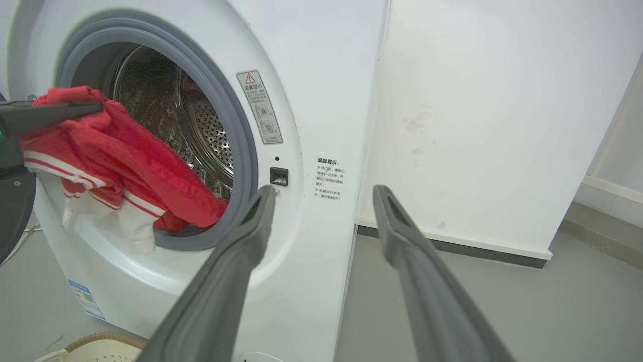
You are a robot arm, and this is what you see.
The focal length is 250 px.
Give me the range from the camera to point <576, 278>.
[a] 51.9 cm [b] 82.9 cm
[b]

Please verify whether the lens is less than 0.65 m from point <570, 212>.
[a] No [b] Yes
[a]

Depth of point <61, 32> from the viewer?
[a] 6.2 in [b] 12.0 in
[b]

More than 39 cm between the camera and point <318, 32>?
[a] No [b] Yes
[a]

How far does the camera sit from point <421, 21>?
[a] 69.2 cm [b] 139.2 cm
[a]

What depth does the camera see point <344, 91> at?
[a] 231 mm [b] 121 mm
[a]

